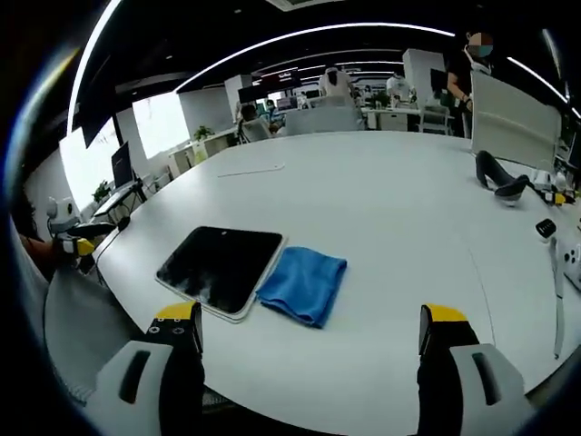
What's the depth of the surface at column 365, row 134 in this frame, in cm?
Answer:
Looks like 91.6 centimeters.
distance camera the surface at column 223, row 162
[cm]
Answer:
About 93.7 centimeters.
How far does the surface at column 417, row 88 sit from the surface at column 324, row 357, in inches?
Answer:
206.4 inches or so.
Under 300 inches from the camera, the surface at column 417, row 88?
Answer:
Yes
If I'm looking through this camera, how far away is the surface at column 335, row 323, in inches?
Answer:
Somewhere near 7.2 inches.
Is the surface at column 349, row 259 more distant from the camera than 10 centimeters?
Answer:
Yes
